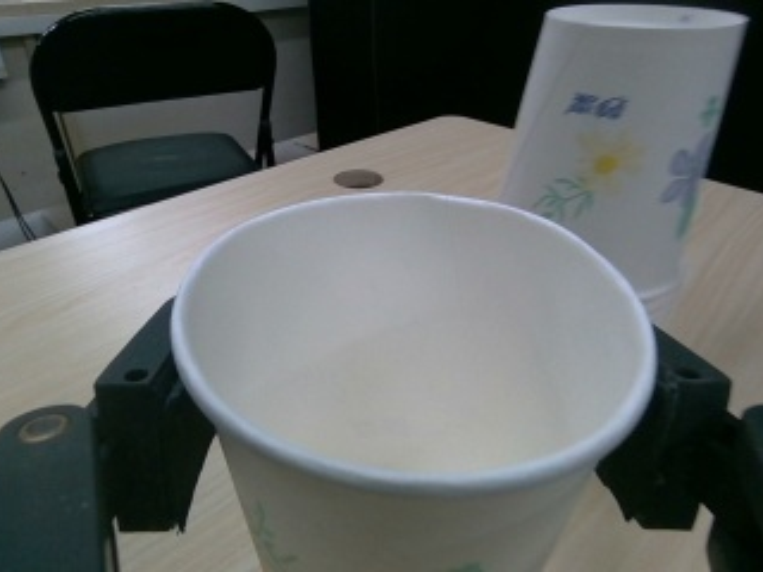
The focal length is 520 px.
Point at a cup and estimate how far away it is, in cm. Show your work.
Pixel: (633, 67)
Edges: (518, 121), (705, 169)
Size in pixels = sqrt((705 - 518)^2 + (169 - 121)^2) = 193 px
True size ≈ 5.7 cm
Depth = focal length * true size / size in pixels = 520 * 5.7 / 193 = 15.4 cm
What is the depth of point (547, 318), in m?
0.089
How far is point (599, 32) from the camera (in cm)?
14.0
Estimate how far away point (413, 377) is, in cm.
10.8
